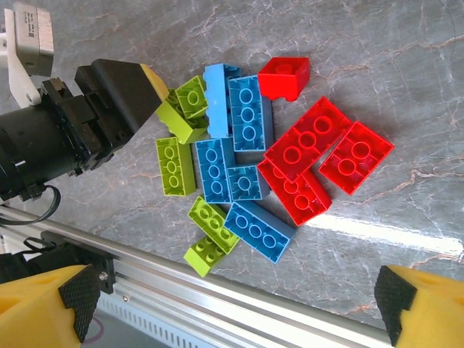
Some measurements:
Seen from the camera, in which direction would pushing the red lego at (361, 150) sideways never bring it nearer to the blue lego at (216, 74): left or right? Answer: right
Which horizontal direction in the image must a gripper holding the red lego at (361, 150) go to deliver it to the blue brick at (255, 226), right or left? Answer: left
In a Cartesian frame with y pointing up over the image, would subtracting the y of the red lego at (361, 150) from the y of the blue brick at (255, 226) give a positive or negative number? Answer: negative
